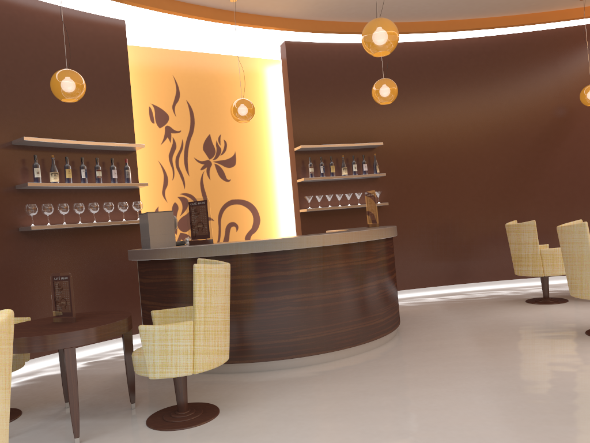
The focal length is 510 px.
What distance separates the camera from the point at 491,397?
10.6 feet

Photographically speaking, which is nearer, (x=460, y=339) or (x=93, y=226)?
(x=460, y=339)

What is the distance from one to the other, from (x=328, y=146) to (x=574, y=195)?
3.81m

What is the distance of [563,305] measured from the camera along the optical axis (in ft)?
19.5

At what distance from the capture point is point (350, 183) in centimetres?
746

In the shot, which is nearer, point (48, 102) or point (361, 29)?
point (48, 102)

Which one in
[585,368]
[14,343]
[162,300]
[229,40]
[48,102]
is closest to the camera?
[14,343]

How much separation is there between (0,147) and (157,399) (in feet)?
9.85

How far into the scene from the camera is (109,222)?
18.2ft

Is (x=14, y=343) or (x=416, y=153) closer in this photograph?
(x=14, y=343)

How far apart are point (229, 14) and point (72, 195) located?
300 cm

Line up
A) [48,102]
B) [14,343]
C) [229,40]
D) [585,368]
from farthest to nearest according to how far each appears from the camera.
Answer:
[229,40] > [48,102] > [585,368] > [14,343]

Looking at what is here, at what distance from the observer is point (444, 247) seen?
25.2 ft

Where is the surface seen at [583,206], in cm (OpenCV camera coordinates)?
(430, -23, 761)

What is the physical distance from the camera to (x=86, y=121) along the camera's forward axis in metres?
5.69

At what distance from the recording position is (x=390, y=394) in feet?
11.3

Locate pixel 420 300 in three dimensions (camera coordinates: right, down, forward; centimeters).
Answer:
(176, 111, 718)

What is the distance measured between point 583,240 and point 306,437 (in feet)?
9.69

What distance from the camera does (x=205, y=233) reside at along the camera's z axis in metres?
4.54

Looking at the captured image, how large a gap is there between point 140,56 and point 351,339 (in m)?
4.84

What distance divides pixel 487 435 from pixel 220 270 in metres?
1.78

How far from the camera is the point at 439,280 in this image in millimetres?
7682

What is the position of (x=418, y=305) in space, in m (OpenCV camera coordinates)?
(1.64, 1.11, 6.78)
